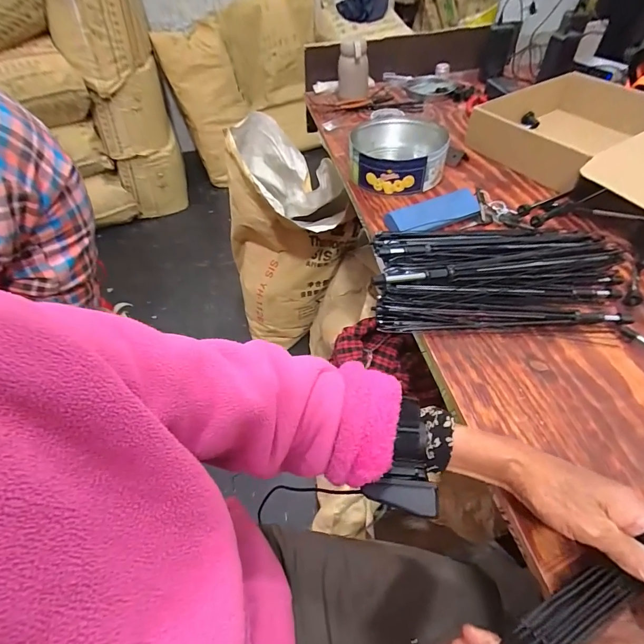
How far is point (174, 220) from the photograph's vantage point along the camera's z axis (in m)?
2.316

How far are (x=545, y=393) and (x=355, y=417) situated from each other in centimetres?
26.5

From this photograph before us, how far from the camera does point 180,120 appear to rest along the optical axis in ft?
8.048

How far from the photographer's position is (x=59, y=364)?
0.622 feet

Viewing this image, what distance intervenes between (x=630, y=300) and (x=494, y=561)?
1.912ft

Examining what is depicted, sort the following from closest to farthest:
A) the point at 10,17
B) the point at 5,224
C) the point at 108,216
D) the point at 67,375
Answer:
1. the point at 67,375
2. the point at 5,224
3. the point at 10,17
4. the point at 108,216

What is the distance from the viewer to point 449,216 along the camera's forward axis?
0.669 m

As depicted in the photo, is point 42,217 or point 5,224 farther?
point 42,217

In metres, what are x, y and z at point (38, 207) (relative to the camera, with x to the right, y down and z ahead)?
(-0.528, -0.213, 0.702)

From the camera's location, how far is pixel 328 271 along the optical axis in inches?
49.58

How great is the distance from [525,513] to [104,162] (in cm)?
247.7

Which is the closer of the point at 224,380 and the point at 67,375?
the point at 67,375

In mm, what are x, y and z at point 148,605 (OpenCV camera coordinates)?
(-100, 164, 218)

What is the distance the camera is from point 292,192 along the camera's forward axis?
3.607 ft

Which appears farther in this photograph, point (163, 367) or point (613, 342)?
point (613, 342)

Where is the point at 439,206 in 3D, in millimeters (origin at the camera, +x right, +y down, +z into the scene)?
(208, -205, 667)

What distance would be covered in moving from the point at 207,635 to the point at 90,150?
8.029 feet

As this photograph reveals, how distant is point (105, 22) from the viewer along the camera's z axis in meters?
1.746

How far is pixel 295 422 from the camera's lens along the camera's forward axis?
0.326 metres

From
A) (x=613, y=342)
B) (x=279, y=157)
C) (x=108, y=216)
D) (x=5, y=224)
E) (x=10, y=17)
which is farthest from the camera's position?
(x=108, y=216)

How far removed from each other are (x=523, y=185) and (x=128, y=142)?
205.8cm

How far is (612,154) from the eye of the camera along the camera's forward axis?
66.2 cm

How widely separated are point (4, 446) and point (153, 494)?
0.292ft
